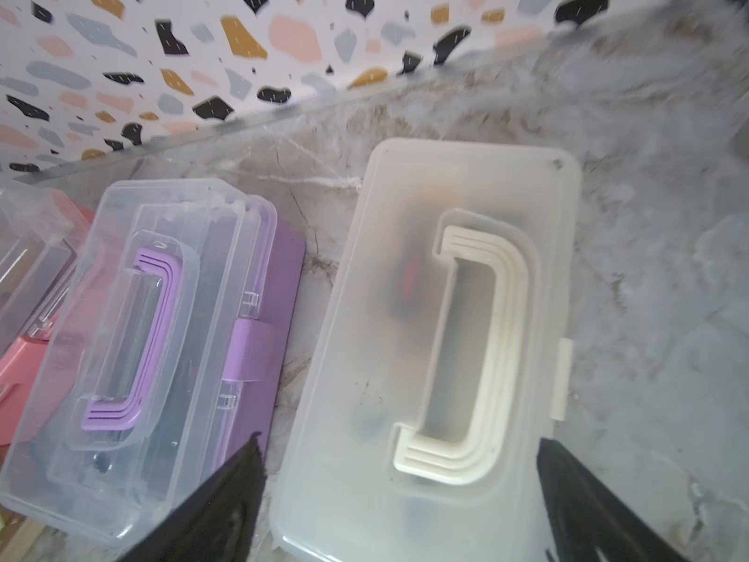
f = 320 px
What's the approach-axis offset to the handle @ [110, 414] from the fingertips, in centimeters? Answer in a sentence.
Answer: Measured along the approach axis, the fingertips are short of the handle @ [110, 414] by 9.6 cm.
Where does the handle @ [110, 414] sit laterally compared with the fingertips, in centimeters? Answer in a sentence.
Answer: The left/right displacement of the handle @ [110, 414] relative to the tool tip is 21.0 cm left.
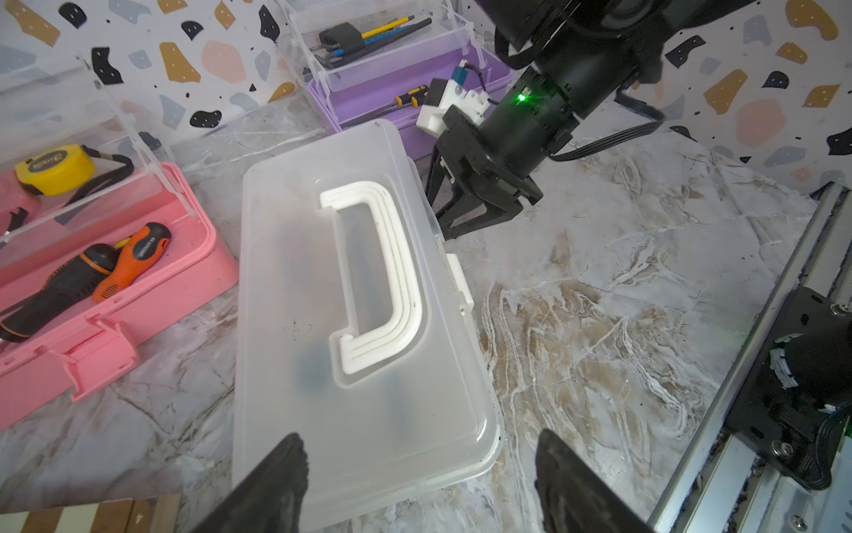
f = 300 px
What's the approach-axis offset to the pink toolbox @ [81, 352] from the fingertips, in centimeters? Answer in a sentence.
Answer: Measured along the approach axis, the fingertips are short of the pink toolbox @ [81, 352] by 14.4 cm.
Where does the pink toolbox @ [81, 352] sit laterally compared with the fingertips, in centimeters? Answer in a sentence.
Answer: The left/right displacement of the pink toolbox @ [81, 352] relative to the tool tip is 30.0 cm left.
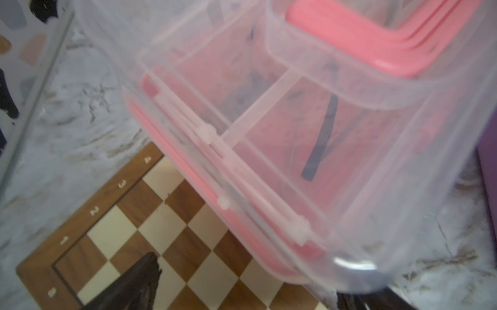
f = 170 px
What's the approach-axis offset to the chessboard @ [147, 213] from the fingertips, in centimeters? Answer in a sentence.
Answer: Measured along the approach axis, the fingertips are short of the chessboard @ [147, 213] by 4.0 cm.
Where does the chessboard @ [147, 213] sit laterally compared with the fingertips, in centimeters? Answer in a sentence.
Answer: The left/right displacement of the chessboard @ [147, 213] relative to the tool tip is 7.5 cm left.
